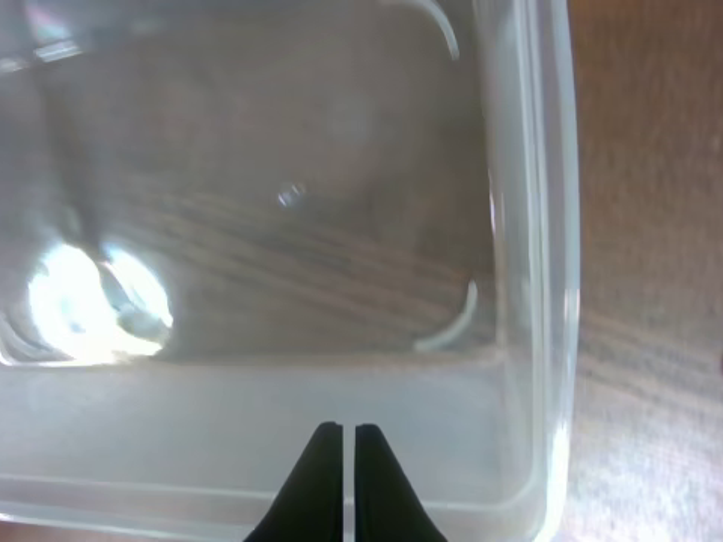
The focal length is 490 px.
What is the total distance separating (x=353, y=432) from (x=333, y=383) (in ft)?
0.087

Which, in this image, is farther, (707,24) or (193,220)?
(193,220)

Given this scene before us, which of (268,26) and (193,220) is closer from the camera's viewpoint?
(268,26)

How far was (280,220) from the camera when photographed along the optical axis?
22.0 centimetres

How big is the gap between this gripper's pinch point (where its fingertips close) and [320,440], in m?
0.014

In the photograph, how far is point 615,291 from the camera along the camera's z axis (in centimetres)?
19.5

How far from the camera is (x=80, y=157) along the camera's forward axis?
0.237m

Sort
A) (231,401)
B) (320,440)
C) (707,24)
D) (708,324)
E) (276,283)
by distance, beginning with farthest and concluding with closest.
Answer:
(231,401) → (276,283) → (708,324) → (707,24) → (320,440)

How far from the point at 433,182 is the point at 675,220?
0.091 m

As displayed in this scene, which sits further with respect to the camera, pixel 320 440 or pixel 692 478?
pixel 692 478

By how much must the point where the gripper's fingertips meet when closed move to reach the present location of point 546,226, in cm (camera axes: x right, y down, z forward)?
(7.6, -5.2, 10.0)

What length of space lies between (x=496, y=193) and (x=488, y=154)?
0.051 ft

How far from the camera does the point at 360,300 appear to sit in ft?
0.725

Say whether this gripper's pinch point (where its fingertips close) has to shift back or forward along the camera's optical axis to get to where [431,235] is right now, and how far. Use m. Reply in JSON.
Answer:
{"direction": "forward", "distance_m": 0.111}

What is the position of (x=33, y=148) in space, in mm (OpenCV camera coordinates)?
(-168, -63, 243)

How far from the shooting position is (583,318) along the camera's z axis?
0.657 ft

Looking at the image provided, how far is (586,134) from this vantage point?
0.600 ft

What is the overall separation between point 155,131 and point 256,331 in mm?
106

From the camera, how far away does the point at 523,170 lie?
19.1 centimetres

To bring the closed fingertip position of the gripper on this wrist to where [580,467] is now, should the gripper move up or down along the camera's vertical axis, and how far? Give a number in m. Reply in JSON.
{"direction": "down", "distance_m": 0.052}

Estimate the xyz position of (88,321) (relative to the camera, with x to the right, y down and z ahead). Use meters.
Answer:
(-0.151, 0.028, 0.264)

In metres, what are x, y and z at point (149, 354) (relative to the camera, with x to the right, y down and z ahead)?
(-0.114, 0.045, 0.259)

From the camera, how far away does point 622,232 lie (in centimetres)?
18.9

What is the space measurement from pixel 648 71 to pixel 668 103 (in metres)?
0.013

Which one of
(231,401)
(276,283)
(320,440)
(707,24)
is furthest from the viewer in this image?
(231,401)

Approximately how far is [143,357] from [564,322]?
211 mm

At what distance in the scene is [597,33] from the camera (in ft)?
0.571
